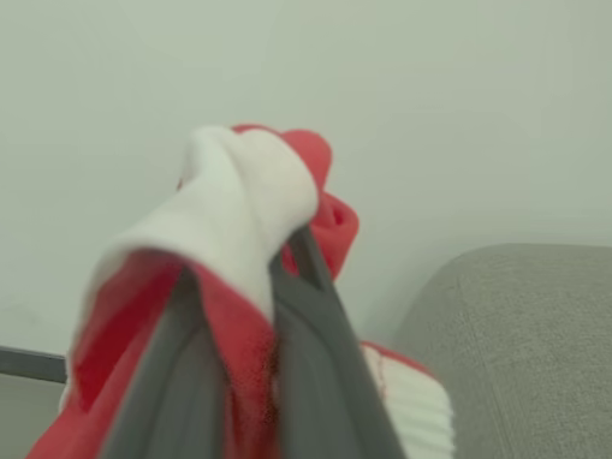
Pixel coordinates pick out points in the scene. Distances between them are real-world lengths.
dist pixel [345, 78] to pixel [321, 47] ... 3.7 centimeters
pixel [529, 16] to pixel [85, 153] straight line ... 44.9 centimeters
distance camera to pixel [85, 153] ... 62.1 centimeters
